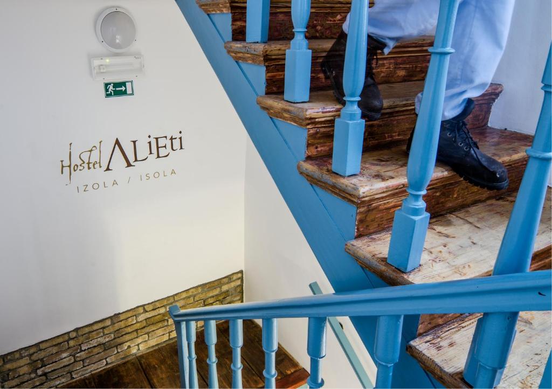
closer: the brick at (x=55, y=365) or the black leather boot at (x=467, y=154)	black leather boot
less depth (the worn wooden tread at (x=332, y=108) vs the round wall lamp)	worn wooden tread
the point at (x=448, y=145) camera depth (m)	2.04
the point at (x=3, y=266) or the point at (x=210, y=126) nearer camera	point at (x=3, y=266)
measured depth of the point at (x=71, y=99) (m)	3.53
